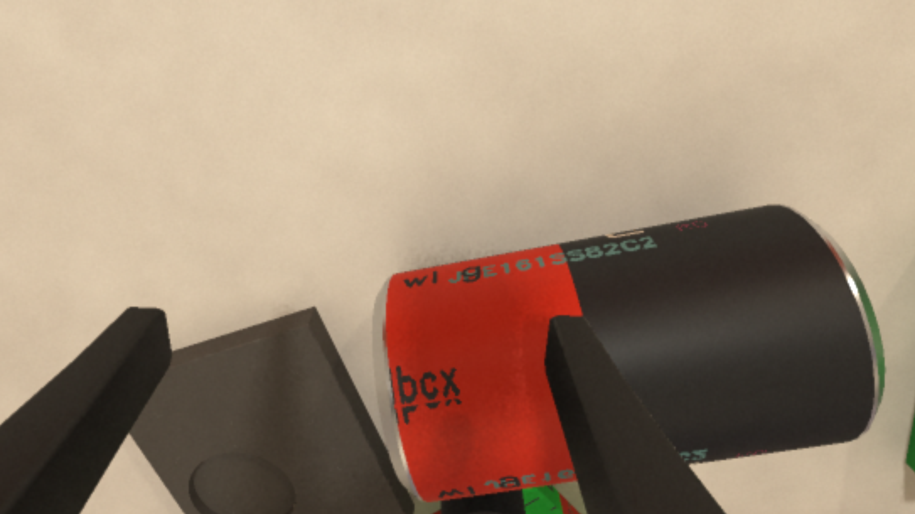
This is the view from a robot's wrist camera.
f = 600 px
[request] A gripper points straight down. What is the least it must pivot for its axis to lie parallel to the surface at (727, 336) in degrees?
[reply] 57°
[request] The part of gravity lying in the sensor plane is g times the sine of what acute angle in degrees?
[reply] 27°
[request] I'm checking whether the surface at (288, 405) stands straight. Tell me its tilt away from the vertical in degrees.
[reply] 90°
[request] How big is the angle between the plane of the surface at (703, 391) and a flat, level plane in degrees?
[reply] 13°
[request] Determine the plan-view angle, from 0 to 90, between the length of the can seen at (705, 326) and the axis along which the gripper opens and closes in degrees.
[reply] 14°
